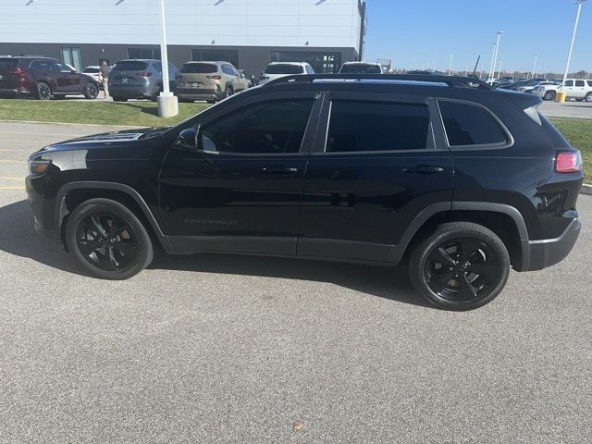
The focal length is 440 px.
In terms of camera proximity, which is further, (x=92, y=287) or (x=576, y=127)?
(x=576, y=127)

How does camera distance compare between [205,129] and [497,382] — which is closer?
[497,382]

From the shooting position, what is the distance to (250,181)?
3.54 m

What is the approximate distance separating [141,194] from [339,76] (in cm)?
206

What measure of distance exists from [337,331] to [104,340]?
1645 mm

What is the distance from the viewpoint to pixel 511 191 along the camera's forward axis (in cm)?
329

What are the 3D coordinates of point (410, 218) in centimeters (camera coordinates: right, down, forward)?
(90, -3, 344)

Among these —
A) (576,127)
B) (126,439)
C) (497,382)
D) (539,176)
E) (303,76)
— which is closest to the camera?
(126,439)

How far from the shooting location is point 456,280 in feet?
11.7

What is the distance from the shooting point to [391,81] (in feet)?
12.3

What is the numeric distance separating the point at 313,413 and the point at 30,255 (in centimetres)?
348

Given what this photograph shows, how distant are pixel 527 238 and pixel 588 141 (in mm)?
9408

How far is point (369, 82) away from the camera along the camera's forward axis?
12.1ft

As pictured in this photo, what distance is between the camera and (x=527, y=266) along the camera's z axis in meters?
3.50

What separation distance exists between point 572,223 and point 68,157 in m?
4.21

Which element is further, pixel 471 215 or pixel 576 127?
pixel 576 127

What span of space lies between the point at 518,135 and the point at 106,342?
337 centimetres

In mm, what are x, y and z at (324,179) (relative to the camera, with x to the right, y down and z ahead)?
(222, -331, 3449)

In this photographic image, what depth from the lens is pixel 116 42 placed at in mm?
39062

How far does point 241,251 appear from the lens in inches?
149

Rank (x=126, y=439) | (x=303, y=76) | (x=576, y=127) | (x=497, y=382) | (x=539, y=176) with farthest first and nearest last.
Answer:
(x=576, y=127) → (x=303, y=76) → (x=539, y=176) → (x=497, y=382) → (x=126, y=439)

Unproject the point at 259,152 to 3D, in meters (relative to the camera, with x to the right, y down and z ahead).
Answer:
(-0.30, -0.57, 3.61)

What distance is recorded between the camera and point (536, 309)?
3.63m
